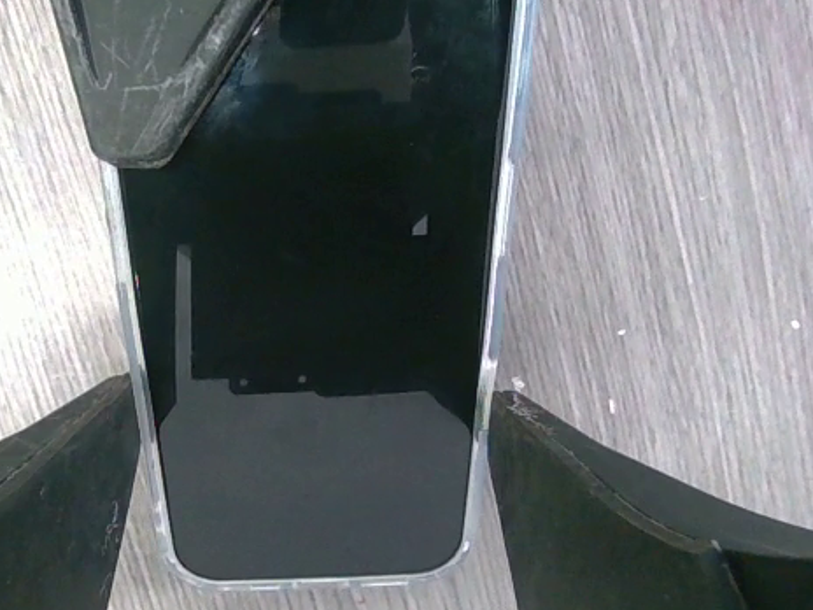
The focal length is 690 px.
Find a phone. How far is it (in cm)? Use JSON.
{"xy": [312, 255], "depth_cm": 13.1}
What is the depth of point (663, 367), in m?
0.201
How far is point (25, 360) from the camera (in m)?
0.174
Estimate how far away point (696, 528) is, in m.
0.074
